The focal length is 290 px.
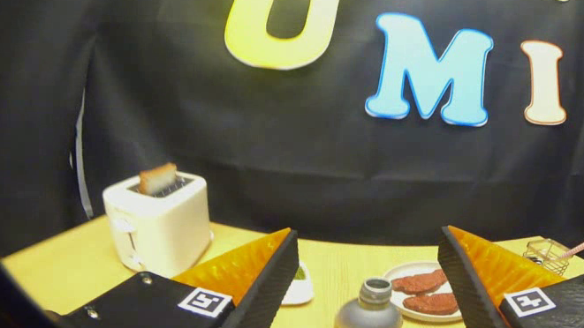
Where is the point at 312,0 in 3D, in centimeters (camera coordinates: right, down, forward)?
(2.5, -43.8, 58.4)

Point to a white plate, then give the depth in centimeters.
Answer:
(420,317), 30.8 centimeters

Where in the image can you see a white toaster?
(156, 224)

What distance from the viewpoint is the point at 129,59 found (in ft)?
2.149

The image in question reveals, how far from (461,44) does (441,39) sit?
0.059m

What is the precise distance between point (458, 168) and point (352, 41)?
438 millimetres

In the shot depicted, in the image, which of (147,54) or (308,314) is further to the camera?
(147,54)

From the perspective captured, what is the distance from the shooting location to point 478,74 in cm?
57.6

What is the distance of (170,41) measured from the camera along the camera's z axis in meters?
0.633

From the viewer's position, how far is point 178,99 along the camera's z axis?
65.5 centimetres

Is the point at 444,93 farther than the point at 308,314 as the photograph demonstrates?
Yes

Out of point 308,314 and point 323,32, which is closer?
point 308,314

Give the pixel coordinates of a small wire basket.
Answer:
(548, 251)

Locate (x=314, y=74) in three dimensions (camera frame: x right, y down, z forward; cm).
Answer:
(4.3, -22.4, 60.8)

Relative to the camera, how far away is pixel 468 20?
55.7cm

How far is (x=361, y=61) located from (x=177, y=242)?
21.86 inches

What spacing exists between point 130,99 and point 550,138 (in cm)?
118.3

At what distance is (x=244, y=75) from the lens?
62.4cm

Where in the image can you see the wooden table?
(64, 270)

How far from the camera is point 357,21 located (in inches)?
22.92

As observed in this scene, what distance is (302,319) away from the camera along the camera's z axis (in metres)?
0.326
